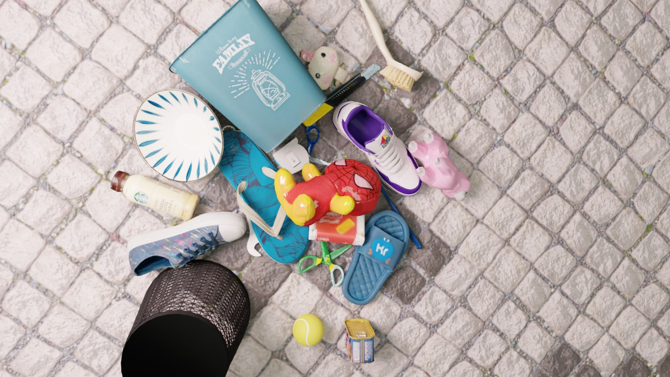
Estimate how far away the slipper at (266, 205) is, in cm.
95.2
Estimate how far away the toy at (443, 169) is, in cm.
98.3
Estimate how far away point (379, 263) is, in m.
0.973
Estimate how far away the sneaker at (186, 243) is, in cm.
92.4
